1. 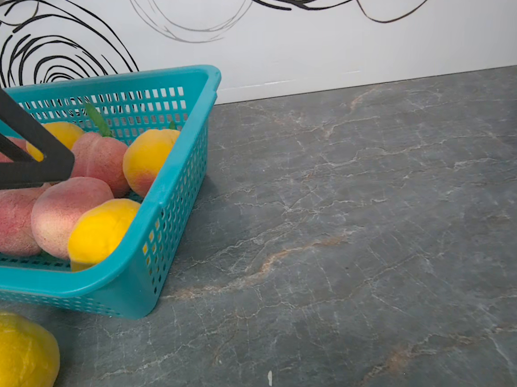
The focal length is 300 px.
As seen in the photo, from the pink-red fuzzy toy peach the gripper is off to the right.
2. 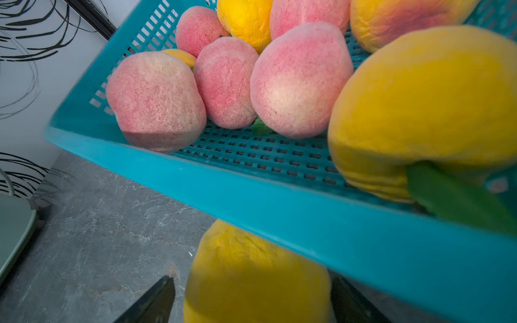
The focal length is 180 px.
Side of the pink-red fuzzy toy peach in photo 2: left.
